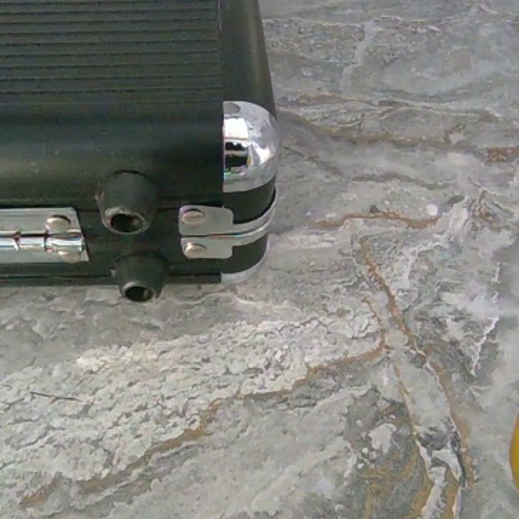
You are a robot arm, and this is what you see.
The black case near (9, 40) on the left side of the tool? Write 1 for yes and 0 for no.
1

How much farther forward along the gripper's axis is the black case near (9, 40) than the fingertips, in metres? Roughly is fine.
Looks like 0.08 metres.

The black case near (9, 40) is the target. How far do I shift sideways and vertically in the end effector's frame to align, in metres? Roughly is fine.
It's 0.06 metres to the left and 0.05 metres up.

